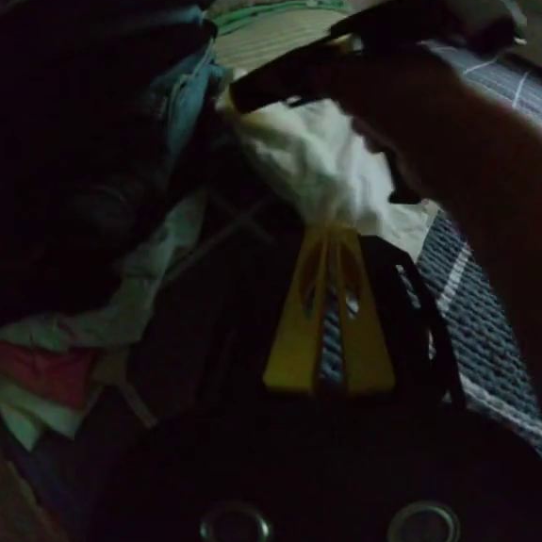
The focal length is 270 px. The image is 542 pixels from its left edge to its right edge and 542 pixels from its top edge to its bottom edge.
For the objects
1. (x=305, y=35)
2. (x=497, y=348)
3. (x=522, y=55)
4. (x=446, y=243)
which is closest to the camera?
(x=497, y=348)

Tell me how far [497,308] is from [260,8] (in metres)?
0.567

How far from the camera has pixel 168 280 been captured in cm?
24.2

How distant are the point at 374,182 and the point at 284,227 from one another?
107 mm

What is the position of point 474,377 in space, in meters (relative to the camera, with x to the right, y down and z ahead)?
(0.162, 0.098, 0.172)

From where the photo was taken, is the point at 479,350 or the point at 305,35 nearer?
the point at 479,350

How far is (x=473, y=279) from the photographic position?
8.61 inches

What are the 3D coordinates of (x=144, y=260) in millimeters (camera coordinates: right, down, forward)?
(-101, -5, 205)

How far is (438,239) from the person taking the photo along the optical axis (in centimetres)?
24.5

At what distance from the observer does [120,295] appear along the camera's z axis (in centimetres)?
18.9

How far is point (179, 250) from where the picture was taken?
24.8cm

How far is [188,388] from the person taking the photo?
0.630 feet

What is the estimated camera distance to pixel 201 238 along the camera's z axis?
0.264 m

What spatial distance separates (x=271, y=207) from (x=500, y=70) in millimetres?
1328

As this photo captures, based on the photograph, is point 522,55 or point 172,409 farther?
point 522,55

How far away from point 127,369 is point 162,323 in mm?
48

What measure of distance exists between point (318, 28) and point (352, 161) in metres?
0.316

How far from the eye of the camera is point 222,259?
0.823 ft

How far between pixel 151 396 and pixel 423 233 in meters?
0.278

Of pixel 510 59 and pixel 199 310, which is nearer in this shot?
pixel 199 310

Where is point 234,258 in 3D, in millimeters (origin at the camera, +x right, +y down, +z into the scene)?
(-34, -11, 251)

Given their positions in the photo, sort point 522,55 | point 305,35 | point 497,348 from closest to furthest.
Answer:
1. point 497,348
2. point 305,35
3. point 522,55

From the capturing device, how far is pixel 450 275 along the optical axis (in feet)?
0.729
